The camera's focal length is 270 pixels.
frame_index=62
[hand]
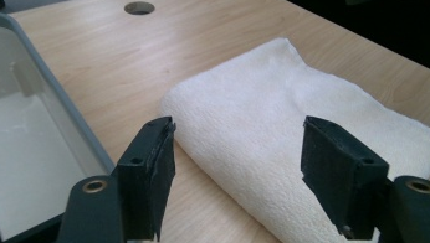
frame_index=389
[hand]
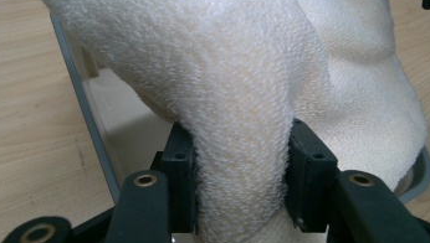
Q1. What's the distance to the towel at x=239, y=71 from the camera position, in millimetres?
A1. About 83 mm.

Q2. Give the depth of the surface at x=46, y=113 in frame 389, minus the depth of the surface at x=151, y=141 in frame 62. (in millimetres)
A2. 173 mm.

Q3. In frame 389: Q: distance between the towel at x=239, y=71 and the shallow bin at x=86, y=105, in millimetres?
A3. About 122 mm.

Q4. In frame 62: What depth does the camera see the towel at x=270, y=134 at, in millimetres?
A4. About 220 mm.

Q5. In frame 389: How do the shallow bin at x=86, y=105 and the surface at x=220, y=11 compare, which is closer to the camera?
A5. The surface at x=220, y=11.

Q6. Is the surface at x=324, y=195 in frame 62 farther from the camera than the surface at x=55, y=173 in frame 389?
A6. No.

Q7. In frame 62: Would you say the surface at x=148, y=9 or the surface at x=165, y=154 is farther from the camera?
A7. The surface at x=148, y=9.

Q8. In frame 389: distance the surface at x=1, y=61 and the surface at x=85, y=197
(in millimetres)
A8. About 189 mm.

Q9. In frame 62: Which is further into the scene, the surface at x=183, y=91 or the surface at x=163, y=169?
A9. The surface at x=183, y=91.

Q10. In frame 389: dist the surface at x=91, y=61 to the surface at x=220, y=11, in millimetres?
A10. About 225 mm.

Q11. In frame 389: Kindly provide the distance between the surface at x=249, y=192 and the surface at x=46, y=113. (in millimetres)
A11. About 244 mm.

